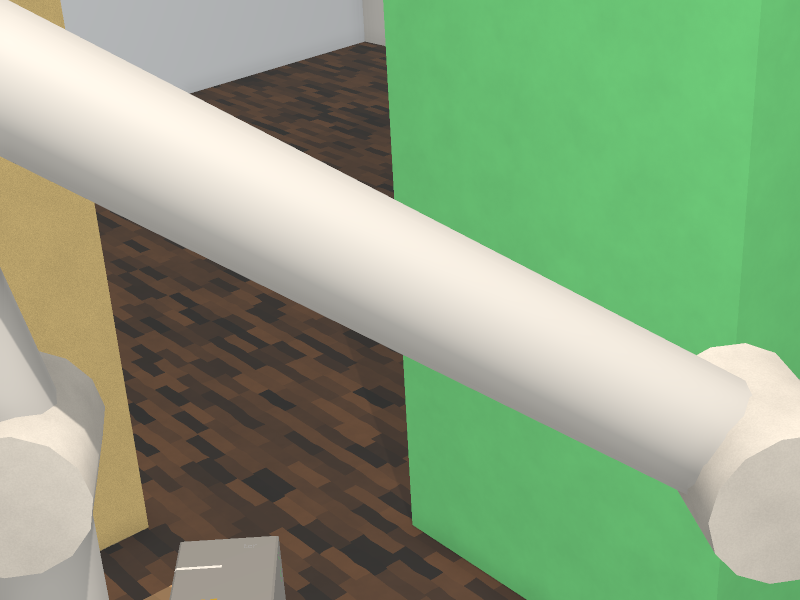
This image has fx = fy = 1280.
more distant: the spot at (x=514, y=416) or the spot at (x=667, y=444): the spot at (x=514, y=416)
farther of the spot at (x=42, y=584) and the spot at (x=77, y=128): the spot at (x=42, y=584)
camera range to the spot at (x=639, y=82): 1.369 m
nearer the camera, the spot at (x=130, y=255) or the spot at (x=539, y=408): the spot at (x=539, y=408)
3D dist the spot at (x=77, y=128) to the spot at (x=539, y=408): 0.210 m
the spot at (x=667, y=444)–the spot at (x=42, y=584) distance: 0.285 m
